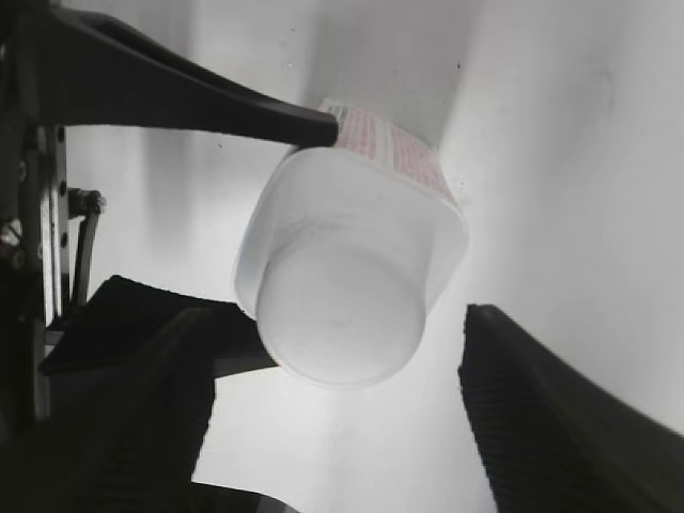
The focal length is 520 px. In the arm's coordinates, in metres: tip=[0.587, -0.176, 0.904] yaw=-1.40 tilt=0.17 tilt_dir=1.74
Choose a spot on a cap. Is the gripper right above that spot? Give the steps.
Cap: pixel (342, 305)
Spot straight below the gripper: (339, 347)
Error right in the image ~ 0.001 m
Error up in the image ~ 0.011 m
Image right, in the arm's axes = (cos(yaw), sin(yaw)) = (cos(-1.40), sin(-1.40)) = (0.170, -0.985)
Image up, in the arm's axes = (-sin(yaw), cos(yaw)) = (0.985, 0.170)
Move = error right * image right + error up * image up = 0.001 * (0.170, -0.985) + 0.011 * (0.985, 0.170) = (0.011, 0.001) m
New position = tip + move = (0.587, -0.176) + (0.011, 0.001) = (0.598, -0.175) m
Length of the move = sqrt(0.011**2 + 0.001**2) = 0.011 m
Lined up (within 0.02 m)? 0.011 < 0.02, so yes
